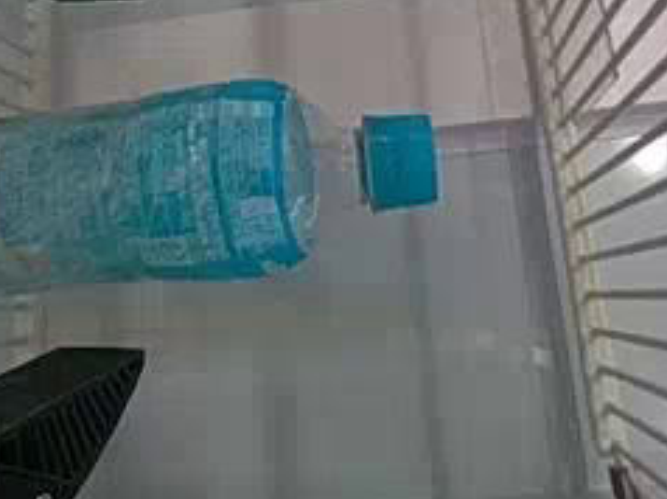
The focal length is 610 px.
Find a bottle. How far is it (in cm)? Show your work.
Location: (177, 186)
Edge pixels: (135, 102), (149, 278)
Span in pixels = √((149 − 135)² + (278 − 102)²) = 177 px
True span ≈ 5.5 cm
Distance = focal length × true span ÷ span in pixels = 610 × 5.5 ÷ 177 = 19.0 cm
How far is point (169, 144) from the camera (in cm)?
17.9
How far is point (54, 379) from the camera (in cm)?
14.8
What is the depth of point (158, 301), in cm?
33.7
